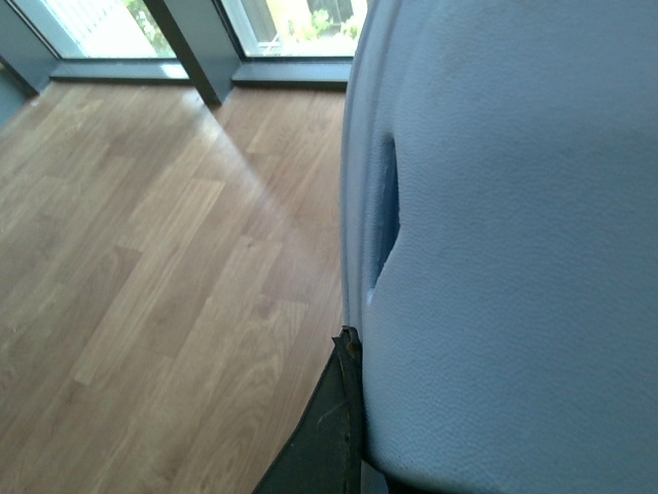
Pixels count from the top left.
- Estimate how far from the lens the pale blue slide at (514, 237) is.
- about 6.1 centimeters
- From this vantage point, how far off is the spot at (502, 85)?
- about 6.2 centimeters
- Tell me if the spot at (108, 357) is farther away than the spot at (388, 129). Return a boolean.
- true
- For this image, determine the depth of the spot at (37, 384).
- about 84.0 centimeters
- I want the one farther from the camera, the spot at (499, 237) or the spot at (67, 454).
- the spot at (67, 454)
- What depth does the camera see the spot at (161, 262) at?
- about 93.3 centimeters
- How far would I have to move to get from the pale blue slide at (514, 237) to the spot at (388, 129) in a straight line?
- about 3.1 centimeters
